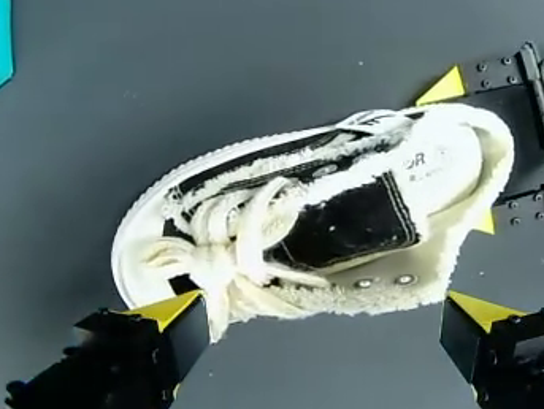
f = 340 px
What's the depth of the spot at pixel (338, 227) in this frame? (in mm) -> 142
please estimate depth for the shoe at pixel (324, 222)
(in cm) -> 14.3
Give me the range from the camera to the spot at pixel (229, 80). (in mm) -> 213
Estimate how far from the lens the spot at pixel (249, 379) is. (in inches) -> 9.3
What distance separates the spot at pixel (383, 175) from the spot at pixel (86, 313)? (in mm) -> 238
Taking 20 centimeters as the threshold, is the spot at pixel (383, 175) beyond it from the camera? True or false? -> False.
